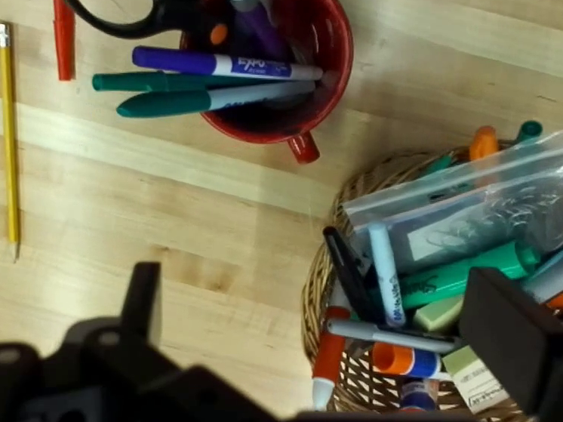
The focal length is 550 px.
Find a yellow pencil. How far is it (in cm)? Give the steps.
Position in the image: (10, 149)
Opposite edges: (4, 22), (16, 258)
Span in the image = sqrt((16 - 4)^2 + (258 - 22)^2) = 236 px
Physical span: about 17.3 cm
Depth = focal length * physical span / span in the image = 550 * 17.3 / 236 = 40.3 cm
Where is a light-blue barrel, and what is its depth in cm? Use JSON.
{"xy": [243, 96], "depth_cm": 30.5}
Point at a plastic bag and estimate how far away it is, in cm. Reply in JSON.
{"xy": [485, 208], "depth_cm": 26.3}
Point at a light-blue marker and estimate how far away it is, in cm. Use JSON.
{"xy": [384, 272], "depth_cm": 26.7}
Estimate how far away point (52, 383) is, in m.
0.11
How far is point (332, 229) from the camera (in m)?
0.26
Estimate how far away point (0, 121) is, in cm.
39.5
